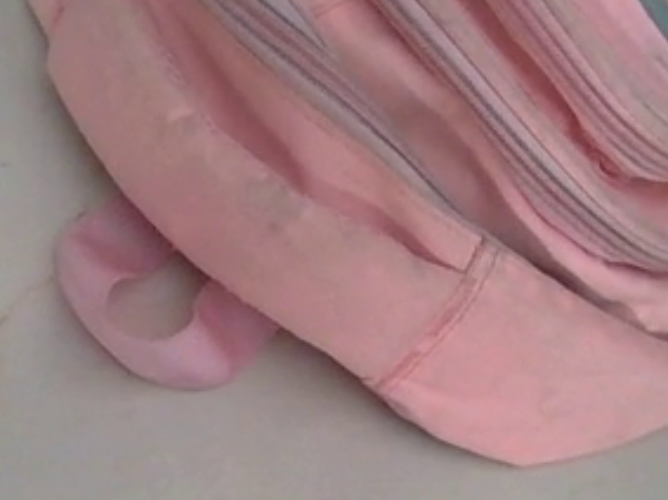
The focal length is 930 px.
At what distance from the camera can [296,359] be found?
0.899 ft

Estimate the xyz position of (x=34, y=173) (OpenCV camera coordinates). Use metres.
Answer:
(-0.085, -0.022, 0.260)

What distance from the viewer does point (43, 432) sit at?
22.2 centimetres

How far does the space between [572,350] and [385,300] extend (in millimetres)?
64

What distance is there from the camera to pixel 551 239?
272 mm

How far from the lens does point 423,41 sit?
9.90 inches

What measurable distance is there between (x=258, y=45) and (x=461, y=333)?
3.63 inches

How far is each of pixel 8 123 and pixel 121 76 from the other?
42 millimetres

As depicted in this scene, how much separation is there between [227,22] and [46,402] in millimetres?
105

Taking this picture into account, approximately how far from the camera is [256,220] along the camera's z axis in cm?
23.8

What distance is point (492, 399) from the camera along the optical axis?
10.73 inches

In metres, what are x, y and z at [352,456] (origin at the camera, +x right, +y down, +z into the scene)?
(0.005, 0.060, 0.267)

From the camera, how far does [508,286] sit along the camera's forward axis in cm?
25.2

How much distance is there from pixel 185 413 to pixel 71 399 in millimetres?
32

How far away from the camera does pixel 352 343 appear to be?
252mm

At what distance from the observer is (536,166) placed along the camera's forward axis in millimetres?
257

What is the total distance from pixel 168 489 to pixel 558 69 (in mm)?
155

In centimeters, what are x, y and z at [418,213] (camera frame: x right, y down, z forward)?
(2.1, -0.9, 24.0)
